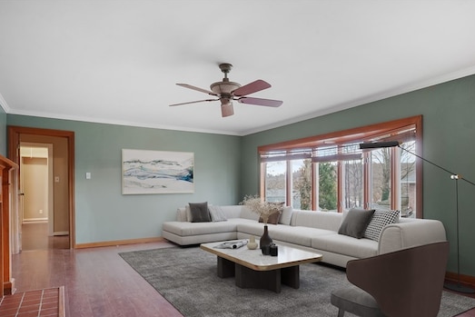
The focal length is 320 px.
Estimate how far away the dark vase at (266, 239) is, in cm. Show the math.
Edges: (266, 224), (264, 254)
Real size ≈ 36.2 cm
Apparent size = √((266 − 264)² + (254 − 224)²) = 30 px
Depth = focal length × real size ÷ apparent size = 320 × 36.2 ÷ 30 = 386.1 cm
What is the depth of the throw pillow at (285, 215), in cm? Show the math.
Edges: (288, 206), (284, 224)
Real size ≈ 36.2 cm
Apparent size = √((288 − 284)² + (224 − 206)²) = 18 px
Depth = focal length × real size ÷ apparent size = 320 × 36.2 ÷ 18 = 643.6 cm
